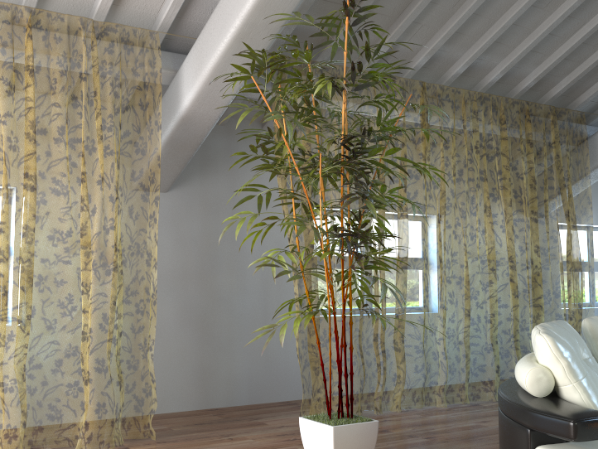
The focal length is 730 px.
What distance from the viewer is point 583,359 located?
12.1 ft

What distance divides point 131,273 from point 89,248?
20.0 feet

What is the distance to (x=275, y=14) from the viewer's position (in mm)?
3921

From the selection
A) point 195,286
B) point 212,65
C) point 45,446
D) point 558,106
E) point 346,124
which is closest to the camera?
point 346,124

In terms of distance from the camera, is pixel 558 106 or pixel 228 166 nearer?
pixel 228 166

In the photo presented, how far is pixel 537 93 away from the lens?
6818mm

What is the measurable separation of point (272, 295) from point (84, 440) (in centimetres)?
477

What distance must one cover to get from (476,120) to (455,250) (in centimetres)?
557

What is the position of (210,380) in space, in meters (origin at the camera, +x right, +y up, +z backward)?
(-0.68, -1.20, -5.66)

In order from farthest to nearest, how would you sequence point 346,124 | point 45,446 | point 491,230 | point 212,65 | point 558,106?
point 491,230, point 45,446, point 558,106, point 212,65, point 346,124

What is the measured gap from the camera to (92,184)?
10427mm

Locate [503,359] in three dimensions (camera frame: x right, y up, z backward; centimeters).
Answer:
(285, -189, -1046)

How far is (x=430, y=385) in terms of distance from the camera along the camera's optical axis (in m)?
9.60

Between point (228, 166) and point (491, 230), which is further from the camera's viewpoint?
point (491, 230)

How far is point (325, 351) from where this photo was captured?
9.83 m

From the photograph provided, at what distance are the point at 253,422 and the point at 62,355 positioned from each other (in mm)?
5881

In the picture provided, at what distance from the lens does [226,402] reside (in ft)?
18.8

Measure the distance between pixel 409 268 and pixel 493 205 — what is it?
1.73 meters

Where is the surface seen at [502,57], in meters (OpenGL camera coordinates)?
(1.68, 1.38, -6.16)

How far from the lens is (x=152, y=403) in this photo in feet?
25.9

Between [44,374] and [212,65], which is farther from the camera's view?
[44,374]

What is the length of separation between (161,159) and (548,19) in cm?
322

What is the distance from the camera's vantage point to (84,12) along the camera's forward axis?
4.51 meters
